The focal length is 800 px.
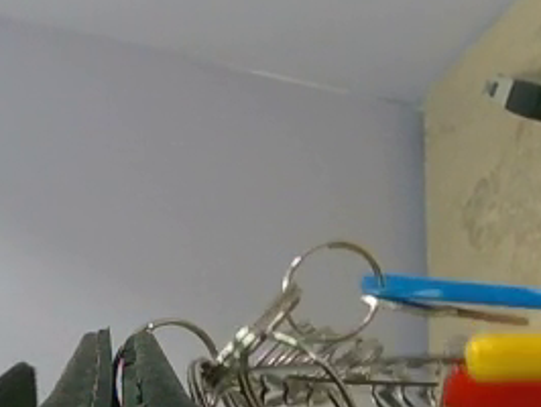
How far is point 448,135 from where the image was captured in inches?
36.85

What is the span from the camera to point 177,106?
928mm

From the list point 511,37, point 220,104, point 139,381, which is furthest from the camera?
point 220,104

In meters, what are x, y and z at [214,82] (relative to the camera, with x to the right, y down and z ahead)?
(-0.069, -0.141, 0.958)

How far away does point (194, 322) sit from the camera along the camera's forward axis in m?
0.831

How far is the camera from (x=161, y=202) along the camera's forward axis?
0.874 metres

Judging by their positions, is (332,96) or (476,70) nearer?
(476,70)

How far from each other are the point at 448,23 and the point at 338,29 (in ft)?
0.369

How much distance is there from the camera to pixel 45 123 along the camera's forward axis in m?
0.860

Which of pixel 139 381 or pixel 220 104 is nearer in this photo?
pixel 139 381

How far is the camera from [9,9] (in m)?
0.879

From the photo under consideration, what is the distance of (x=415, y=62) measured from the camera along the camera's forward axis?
37.89 inches

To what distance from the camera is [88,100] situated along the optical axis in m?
0.890

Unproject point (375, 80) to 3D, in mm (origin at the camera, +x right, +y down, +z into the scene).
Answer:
(119, -144, 998)

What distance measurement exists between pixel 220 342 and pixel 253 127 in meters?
0.264

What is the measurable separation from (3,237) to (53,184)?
82 mm

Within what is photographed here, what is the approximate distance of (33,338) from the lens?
765 millimetres

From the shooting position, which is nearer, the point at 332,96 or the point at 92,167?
the point at 92,167

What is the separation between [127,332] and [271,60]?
1.203ft

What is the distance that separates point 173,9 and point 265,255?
0.286 m

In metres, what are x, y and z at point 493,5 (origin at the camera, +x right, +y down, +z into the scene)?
(0.220, -0.198, 0.874)

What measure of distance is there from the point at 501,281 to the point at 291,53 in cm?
35.4

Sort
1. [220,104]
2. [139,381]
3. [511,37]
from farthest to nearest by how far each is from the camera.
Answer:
[220,104], [511,37], [139,381]
